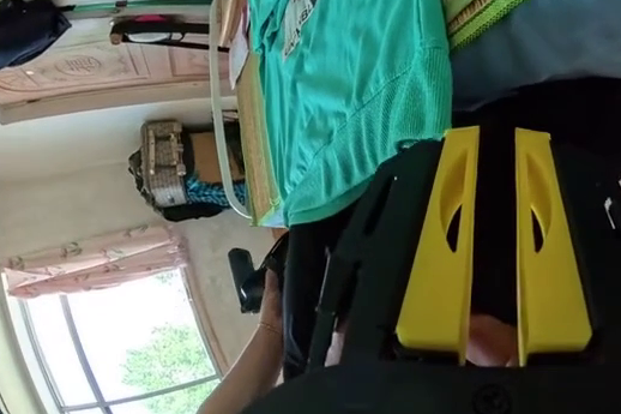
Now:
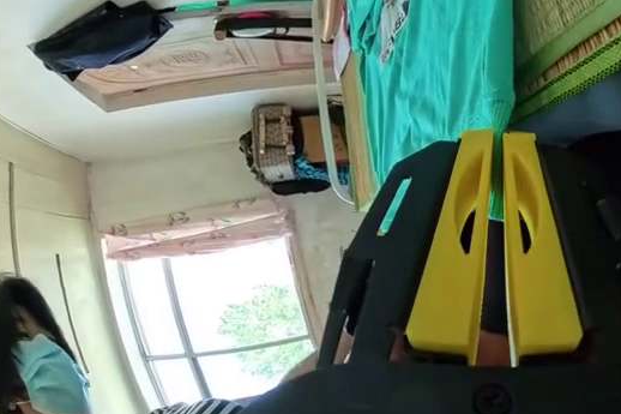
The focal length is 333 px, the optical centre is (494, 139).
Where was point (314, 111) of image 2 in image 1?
[207, 126]
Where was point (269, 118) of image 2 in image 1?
[158, 135]
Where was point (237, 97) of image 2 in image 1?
[127, 112]
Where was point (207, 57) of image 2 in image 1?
[101, 64]
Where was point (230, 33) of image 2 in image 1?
[126, 37]
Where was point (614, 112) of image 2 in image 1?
[506, 64]
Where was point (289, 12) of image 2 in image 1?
[186, 17]
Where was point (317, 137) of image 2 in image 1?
[209, 153]
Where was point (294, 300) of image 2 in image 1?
[196, 341]
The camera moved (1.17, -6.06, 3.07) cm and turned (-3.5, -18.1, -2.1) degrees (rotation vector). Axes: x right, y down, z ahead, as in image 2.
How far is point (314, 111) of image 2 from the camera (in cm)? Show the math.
Match in image 1: (207, 126)
Lens distortion: too large to triangulate
Estimated depth ≈ 269.4 cm
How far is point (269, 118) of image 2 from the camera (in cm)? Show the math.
Match in image 1: (158, 135)
Lens distortion: too large to triangulate
Estimated depth ≈ 228.0 cm
